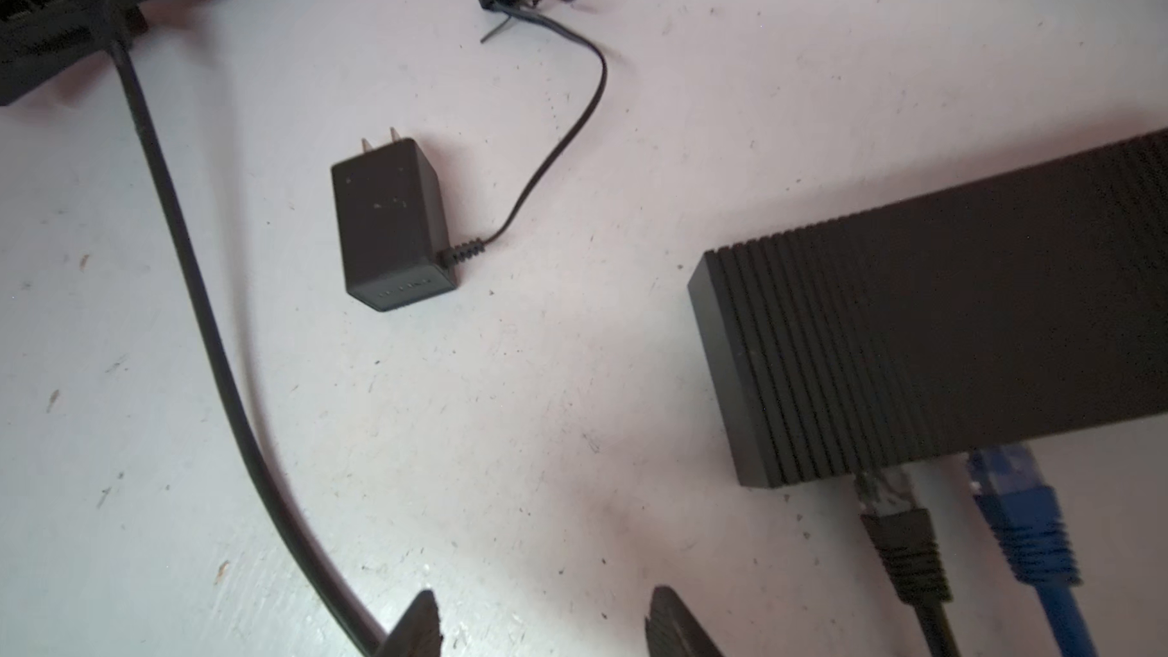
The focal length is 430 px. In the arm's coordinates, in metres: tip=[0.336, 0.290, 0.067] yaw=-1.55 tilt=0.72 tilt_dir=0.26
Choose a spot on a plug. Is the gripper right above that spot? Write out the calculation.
Plug: pixel (401, 259)
Where the gripper would land: (566, 561)
Error right in the image ≈ -0.052 m
Error up in the image ≈ 0.095 m
Image right, in the arm's axes = (cos(yaw), sin(yaw)) = (cos(-1.55), sin(-1.55)) = (0.021, -1.000)
Image up, in the arm's axes = (-sin(yaw), cos(yaw)) = (1.000, 0.021)
Move = error right × image right + error up × image up = -0.052 × (0.021, -1.000) + 0.095 × (1.000, 0.021) = (0.094, 0.054) m
Goal = tip + move = (0.336, 0.290) + (0.094, 0.054) = (0.430, 0.344) m
Length of the move = √(0.094² + 0.054²) = 0.108 m
Lined up (within 0.02 m)? 0.108 ≥ 0.02, so no
